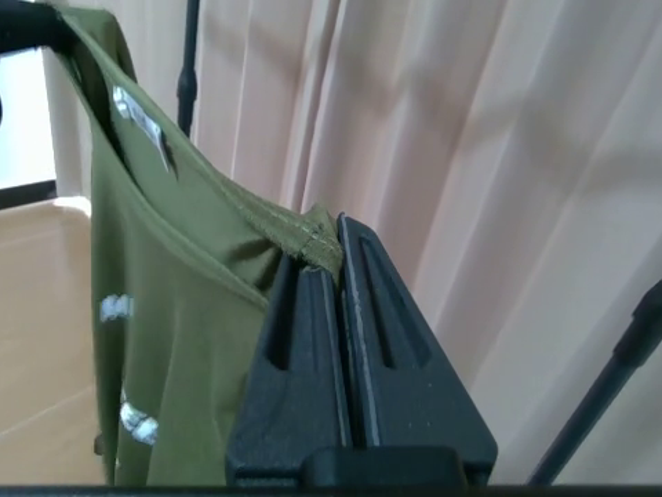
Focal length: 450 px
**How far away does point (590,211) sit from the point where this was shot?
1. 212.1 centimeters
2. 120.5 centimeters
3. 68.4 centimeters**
3

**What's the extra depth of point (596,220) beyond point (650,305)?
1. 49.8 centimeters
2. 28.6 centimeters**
2

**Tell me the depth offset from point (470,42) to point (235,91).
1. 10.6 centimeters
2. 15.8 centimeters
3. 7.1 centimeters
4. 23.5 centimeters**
4

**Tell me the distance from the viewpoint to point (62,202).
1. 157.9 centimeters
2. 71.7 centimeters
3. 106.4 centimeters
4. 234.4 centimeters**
1

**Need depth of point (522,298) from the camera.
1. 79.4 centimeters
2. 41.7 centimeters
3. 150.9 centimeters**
1

